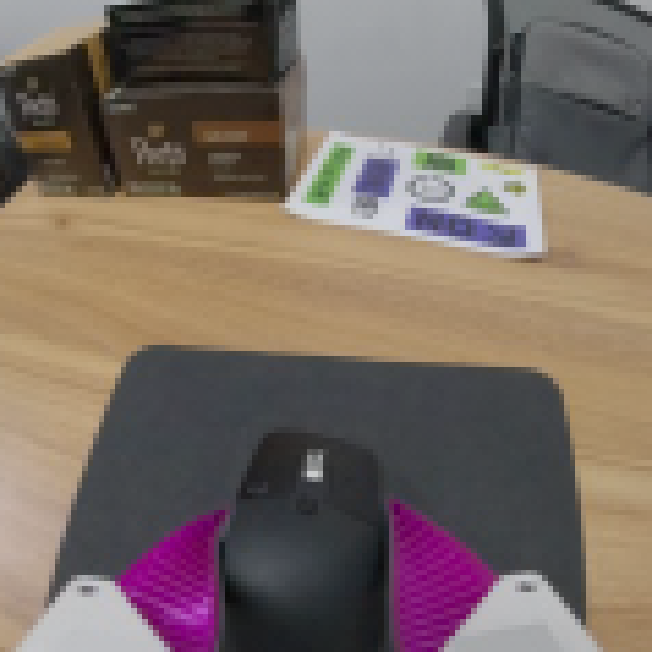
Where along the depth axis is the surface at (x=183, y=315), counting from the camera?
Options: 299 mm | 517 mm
299 mm
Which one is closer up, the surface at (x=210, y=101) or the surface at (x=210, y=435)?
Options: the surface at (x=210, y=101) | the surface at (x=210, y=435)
the surface at (x=210, y=435)
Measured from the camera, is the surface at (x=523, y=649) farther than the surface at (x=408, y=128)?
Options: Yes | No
No
